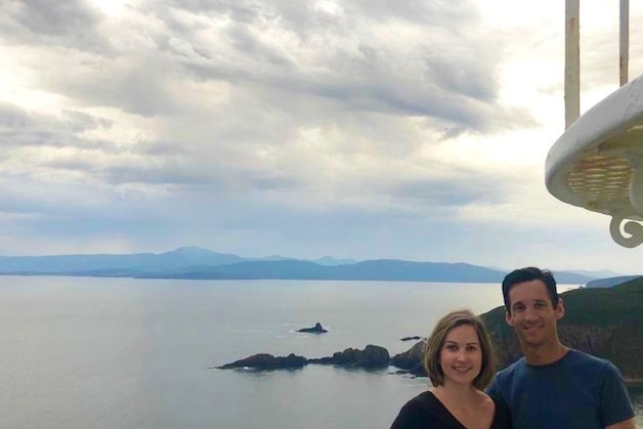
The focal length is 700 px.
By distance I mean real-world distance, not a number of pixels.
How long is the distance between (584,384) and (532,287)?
1.26 feet

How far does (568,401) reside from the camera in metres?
2.47

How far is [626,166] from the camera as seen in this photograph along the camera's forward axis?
2346 mm

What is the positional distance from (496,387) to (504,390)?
0.15 ft

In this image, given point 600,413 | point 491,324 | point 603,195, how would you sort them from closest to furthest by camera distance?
1. point 600,413
2. point 603,195
3. point 491,324

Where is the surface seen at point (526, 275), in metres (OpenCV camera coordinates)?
(0.78, 0.23, 2.64)

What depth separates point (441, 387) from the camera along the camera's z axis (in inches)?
100

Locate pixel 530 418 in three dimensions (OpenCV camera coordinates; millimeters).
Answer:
(758, 737, 2519)

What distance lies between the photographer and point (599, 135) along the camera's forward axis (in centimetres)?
179

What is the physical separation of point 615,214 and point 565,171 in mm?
491

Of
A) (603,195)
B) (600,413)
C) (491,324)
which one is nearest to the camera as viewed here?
(600,413)

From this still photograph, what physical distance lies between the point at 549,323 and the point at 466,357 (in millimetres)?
343

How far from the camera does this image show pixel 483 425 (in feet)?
8.12

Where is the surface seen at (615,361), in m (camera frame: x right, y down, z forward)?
(30.53, 15.29, 71.95)

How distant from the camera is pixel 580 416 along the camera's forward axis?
245cm

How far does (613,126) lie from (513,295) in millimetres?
1060

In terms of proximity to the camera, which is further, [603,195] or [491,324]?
[491,324]

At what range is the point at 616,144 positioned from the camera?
1.92 metres

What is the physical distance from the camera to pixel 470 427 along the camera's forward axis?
8.02 feet

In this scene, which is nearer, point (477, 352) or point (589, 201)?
point (477, 352)

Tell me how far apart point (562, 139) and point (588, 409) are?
0.98 metres

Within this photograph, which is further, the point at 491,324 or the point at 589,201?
the point at 491,324

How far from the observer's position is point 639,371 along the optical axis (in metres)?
73.2
